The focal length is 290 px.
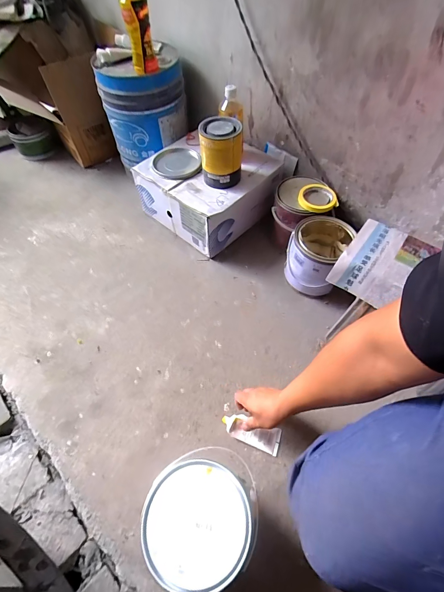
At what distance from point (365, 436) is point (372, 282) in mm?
302

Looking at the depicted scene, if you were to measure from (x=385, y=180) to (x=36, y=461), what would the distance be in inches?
40.89

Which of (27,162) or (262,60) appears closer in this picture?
(262,60)

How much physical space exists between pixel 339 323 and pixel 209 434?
1.267ft

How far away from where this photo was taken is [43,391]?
0.677 meters

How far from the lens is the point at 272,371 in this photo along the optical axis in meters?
0.700

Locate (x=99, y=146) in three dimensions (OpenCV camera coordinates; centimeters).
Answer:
(-47.2, -57.8, 113.8)

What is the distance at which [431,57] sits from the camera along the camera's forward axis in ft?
1.740

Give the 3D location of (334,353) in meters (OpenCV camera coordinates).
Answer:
(0.154, 0.079, 0.403)

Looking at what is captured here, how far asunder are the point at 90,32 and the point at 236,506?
157.6 centimetres

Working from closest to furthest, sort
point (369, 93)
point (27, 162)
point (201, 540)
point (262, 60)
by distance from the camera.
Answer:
1. point (201, 540)
2. point (369, 93)
3. point (262, 60)
4. point (27, 162)

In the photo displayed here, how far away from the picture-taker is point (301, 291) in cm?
81.3

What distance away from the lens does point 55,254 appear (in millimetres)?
929

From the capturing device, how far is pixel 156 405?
66.0 cm

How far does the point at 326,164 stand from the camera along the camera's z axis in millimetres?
820

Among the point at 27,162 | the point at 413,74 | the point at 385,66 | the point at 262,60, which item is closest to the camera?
the point at 413,74

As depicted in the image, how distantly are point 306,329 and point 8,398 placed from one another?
74.0 cm

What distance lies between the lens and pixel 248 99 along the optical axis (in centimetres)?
91.9

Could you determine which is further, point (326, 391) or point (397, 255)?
point (397, 255)

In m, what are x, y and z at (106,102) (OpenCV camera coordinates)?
(-0.354, -0.595, 0.906)

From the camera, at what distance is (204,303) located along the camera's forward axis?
81.0 cm

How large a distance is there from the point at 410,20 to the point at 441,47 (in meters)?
0.074

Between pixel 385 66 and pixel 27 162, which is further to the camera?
pixel 27 162
